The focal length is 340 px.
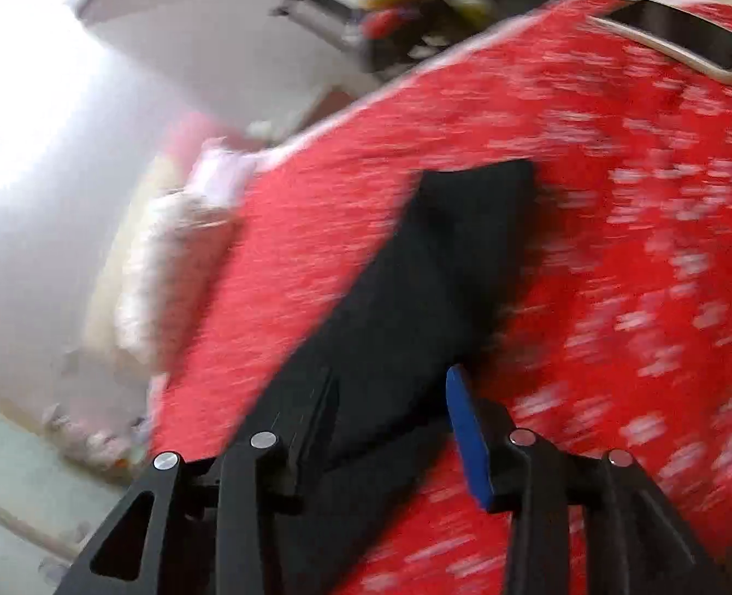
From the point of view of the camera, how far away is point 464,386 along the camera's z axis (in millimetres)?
99

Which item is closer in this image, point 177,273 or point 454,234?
point 454,234

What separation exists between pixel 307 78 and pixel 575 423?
2.107 m

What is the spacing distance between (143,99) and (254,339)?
5.978 ft

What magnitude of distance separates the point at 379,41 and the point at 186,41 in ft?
4.079

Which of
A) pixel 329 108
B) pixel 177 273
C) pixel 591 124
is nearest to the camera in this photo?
pixel 591 124

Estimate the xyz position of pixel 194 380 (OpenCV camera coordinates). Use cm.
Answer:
(-46.6, 22.3, 81.1)

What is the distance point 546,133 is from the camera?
0.194 metres

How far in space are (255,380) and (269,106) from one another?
69.35 inches

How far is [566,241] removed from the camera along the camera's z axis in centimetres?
15.4

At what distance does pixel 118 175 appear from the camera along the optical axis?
4.638 ft

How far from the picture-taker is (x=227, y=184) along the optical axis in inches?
55.74

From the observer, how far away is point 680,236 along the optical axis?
10.0 centimetres

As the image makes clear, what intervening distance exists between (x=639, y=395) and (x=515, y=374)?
64mm

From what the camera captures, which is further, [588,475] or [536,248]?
[536,248]

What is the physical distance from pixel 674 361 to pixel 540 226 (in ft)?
0.356

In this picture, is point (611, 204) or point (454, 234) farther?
point (454, 234)

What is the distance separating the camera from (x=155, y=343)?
3.415ft

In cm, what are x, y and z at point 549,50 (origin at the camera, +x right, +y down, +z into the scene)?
(16.6, -23.3, 21.7)

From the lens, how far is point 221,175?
1.431 meters

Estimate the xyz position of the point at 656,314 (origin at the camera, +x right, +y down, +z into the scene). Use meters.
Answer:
(0.119, 0.008, 0.100)

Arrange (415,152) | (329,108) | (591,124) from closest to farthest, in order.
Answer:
(591,124) < (415,152) < (329,108)

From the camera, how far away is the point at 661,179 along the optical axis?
11.4 centimetres
